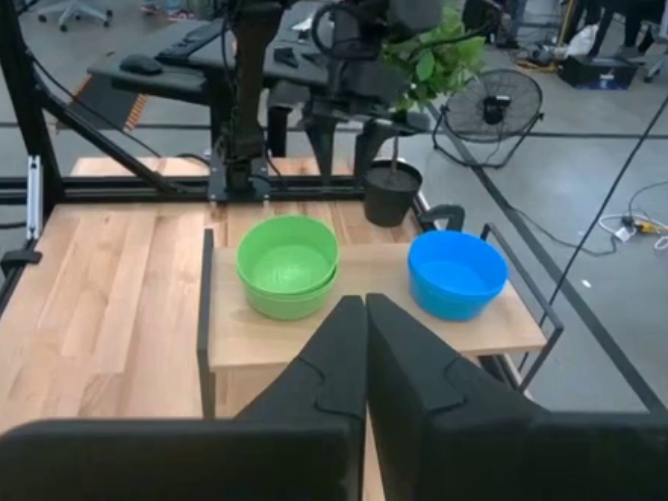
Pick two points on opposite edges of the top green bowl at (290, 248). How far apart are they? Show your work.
Physical span ≈ 12.1 cm
Edge pixels: (238, 255), (338, 255)
Apparent span = 338 - 238 = 100 px
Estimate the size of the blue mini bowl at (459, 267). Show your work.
Physical span ≈ 11.4 cm
Edge pixels: (411, 275), (508, 275)
Apparent span = 508 - 411 = 97 px
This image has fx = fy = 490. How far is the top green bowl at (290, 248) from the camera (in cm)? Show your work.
Depth = focal length · physical span / apparent span = 490 · 12.1 / 100 = 59.3 cm
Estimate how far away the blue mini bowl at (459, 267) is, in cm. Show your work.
Depth = focal length · physical span / apparent span = 490 · 11.4 / 97 = 57.6 cm
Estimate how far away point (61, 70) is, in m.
3.435
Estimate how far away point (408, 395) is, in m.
0.071
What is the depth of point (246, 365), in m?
0.521
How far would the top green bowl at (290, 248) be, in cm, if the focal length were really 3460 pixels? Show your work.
Depth = focal length · physical span / apparent span = 3460 · 12.1 / 100 = 418.7 cm
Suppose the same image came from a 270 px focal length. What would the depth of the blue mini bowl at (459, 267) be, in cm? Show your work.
Depth = focal length · physical span / apparent span = 270 · 11.4 / 97 = 31.7 cm
